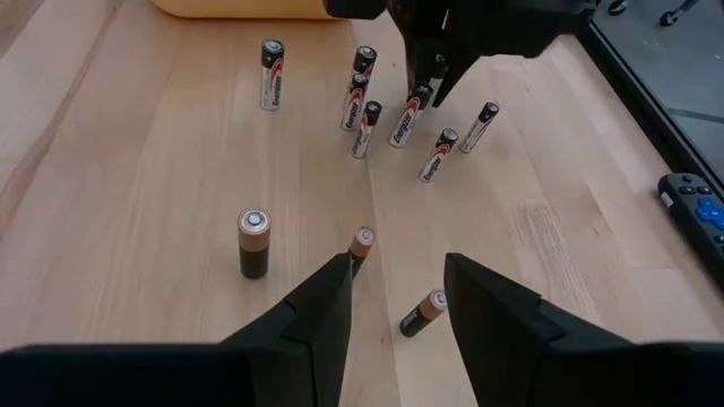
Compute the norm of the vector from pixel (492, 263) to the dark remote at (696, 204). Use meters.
0.19 meters
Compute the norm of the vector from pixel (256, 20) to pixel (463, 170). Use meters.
0.22 meters
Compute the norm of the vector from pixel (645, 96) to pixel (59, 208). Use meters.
0.49 meters
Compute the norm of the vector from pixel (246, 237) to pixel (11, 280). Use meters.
0.11 meters
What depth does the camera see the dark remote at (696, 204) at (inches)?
11 inches
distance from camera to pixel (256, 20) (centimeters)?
32 centimeters
